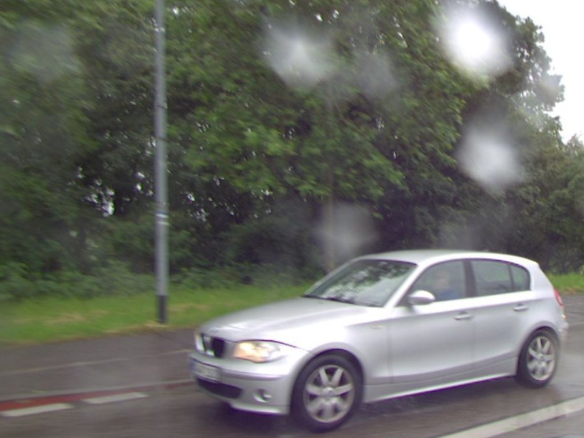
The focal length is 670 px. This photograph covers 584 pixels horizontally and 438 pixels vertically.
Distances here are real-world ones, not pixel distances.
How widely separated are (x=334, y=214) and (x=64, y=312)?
10.1 meters

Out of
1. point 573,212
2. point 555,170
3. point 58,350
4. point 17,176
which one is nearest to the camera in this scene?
point 58,350

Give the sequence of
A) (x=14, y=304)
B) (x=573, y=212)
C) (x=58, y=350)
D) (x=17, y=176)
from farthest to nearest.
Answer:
(x=573, y=212) → (x=17, y=176) → (x=14, y=304) → (x=58, y=350)

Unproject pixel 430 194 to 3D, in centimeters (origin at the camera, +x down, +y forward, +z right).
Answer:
(-69, 1968, 416)

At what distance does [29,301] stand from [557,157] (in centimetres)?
2234

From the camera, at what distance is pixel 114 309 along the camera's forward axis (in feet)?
37.5

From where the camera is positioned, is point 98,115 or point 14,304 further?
point 98,115

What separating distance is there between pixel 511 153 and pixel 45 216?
15357mm

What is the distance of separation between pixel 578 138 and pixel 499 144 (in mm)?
3553

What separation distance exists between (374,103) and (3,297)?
10.4 meters

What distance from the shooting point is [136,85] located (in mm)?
21346

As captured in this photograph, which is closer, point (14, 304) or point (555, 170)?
point (14, 304)

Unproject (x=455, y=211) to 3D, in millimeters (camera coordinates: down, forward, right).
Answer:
(-214, 19243, 4791)

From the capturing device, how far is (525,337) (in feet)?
21.7

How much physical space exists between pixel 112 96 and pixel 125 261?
858 cm

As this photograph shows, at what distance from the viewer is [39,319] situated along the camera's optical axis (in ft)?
35.4

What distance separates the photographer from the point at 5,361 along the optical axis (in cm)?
846

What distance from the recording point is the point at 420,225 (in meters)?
18.8

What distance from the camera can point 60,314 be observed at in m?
11.4

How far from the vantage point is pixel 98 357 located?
8.62 metres

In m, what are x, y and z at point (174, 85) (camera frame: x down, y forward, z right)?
(-4.27, 23.49, -3.81)

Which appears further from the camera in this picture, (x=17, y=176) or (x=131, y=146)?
(x=131, y=146)

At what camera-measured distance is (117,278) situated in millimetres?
14374
